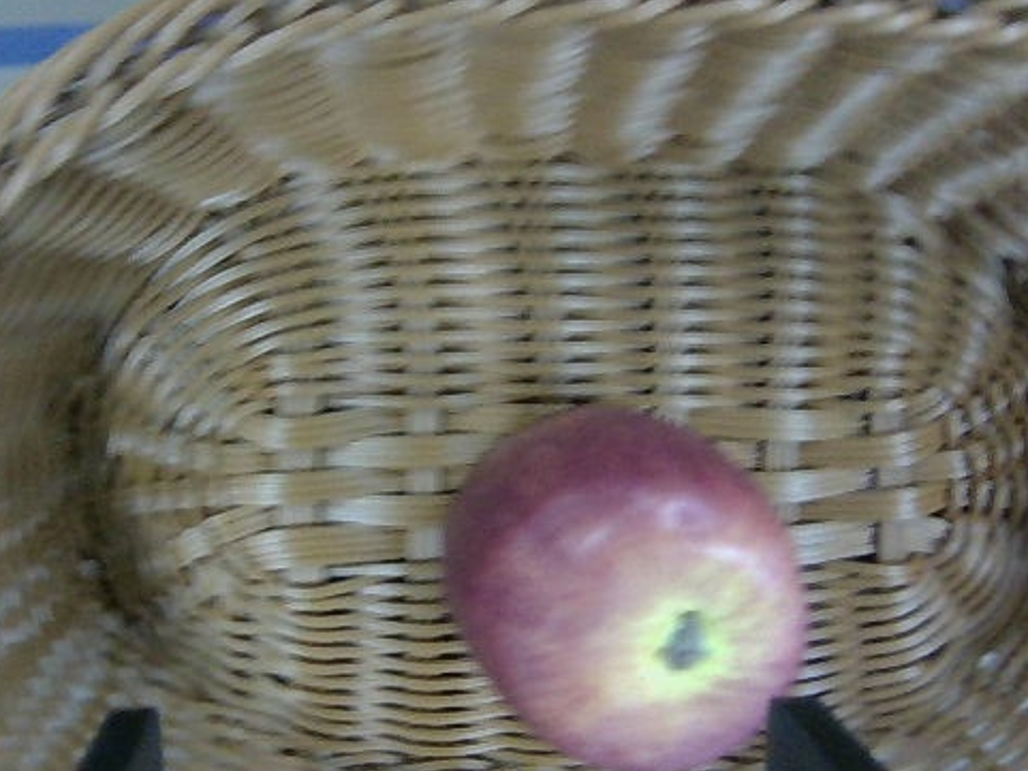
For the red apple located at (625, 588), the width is 7cm.
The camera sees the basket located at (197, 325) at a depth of 25cm.
